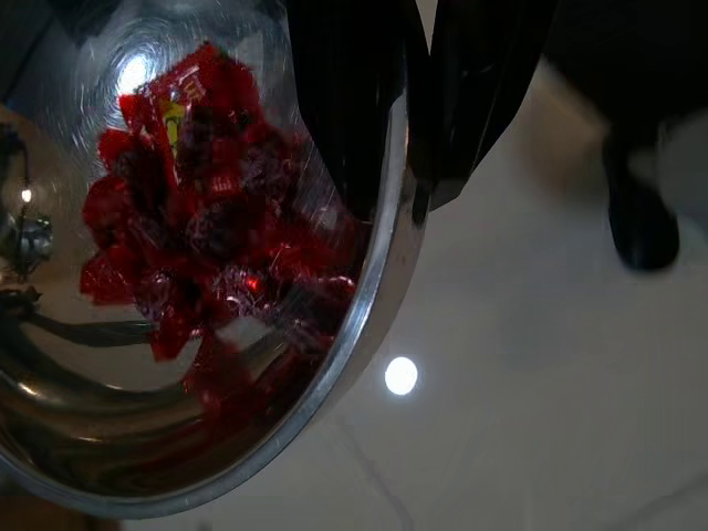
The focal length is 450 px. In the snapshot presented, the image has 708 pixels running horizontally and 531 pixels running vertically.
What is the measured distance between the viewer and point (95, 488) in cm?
11.0

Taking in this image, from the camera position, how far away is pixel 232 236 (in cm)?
13.1

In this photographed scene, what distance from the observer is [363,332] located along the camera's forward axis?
79mm

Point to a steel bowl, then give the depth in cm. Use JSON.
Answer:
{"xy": [376, 287], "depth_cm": 7.4}

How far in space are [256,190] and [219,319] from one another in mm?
40

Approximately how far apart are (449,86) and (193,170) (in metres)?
0.092

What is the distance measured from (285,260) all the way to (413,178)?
0.191ft

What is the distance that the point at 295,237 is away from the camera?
126 mm

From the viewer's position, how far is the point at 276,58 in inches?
5.52

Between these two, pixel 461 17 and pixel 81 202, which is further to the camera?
pixel 81 202

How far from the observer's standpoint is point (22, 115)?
167mm

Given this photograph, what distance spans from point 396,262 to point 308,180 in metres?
0.059

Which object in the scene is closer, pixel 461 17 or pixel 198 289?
pixel 461 17

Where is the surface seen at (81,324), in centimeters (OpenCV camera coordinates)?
(-9.9, 2.3, 16.1)

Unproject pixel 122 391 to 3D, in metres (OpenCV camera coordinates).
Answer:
(-0.081, 0.045, 0.155)

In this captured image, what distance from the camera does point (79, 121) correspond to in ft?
0.549

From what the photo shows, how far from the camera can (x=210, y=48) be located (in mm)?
147
